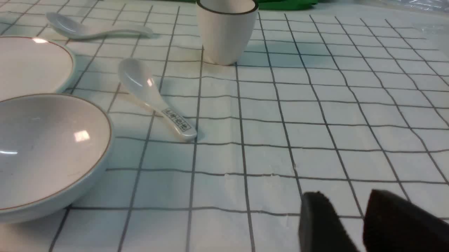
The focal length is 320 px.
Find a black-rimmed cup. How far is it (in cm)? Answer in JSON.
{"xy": [226, 31], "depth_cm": 38.0}
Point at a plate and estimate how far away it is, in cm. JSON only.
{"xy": [31, 62], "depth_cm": 38.7}
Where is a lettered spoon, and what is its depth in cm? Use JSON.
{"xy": [154, 98], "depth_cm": 34.9}
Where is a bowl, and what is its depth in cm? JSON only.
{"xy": [45, 150], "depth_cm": 29.0}
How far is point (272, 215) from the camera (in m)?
0.255
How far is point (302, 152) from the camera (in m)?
0.311
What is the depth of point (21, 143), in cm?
29.0
